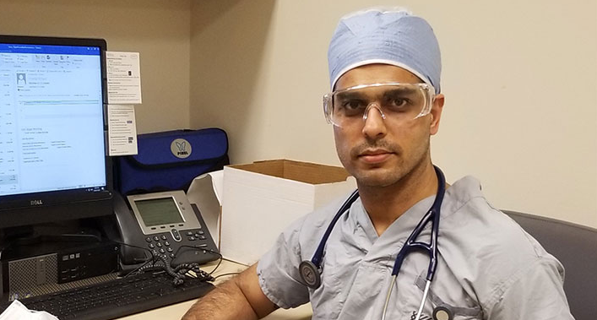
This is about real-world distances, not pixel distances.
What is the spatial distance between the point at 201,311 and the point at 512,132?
0.79 meters

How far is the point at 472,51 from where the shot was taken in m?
1.50

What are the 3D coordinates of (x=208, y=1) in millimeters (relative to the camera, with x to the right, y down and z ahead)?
(-306, -537, 2156)

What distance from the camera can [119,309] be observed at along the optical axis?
4.35ft

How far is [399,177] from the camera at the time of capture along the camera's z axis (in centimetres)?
113

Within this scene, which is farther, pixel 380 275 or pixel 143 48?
pixel 143 48

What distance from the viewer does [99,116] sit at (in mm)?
1597

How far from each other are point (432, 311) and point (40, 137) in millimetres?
996

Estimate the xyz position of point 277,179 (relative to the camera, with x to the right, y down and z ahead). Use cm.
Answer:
(-5, 5, 161)

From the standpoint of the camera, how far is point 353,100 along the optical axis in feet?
3.80

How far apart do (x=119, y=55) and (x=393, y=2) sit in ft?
2.39

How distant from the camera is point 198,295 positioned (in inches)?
58.0

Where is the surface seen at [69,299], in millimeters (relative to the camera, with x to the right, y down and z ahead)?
(-488, 297, 1357)

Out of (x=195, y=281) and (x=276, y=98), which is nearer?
(x=195, y=281)

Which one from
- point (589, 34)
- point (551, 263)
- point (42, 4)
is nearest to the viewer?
point (551, 263)

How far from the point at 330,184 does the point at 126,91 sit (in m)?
0.60

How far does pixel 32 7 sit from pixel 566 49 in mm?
1408

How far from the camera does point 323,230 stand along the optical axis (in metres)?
1.32

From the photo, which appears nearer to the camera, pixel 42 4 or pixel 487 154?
pixel 487 154

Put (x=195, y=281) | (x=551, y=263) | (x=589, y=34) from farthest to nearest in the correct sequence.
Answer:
(x=195, y=281), (x=589, y=34), (x=551, y=263)

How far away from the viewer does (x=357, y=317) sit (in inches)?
45.5

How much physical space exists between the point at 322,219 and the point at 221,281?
0.36 metres

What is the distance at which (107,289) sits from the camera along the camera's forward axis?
56.3 inches
